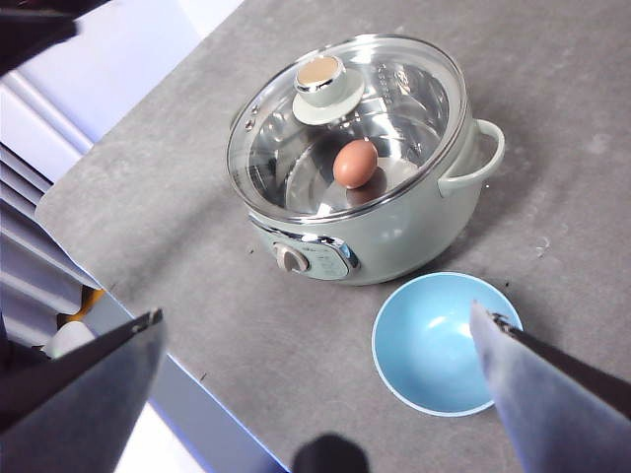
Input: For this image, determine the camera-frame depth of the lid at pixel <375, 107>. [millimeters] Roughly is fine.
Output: 508
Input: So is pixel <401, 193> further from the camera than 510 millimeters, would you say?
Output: No.
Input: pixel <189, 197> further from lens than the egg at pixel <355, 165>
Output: Yes.
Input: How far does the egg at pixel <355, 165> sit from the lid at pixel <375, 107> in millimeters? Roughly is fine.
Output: 90
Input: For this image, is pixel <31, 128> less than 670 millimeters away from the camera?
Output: No.
